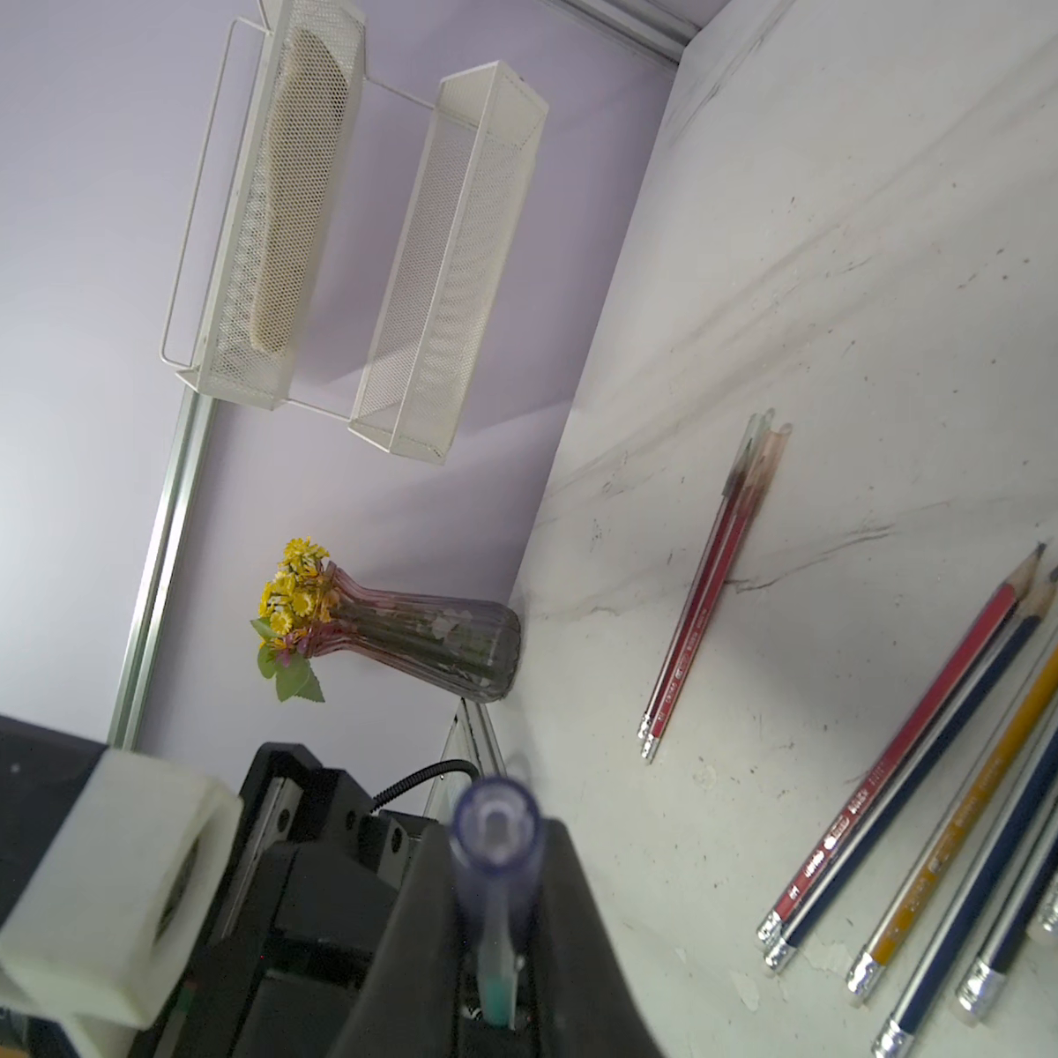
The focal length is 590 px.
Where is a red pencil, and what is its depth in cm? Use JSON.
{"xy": [1014, 585], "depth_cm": 19.6}
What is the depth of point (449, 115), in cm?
59.7
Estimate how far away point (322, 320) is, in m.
0.65
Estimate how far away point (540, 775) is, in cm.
51.2
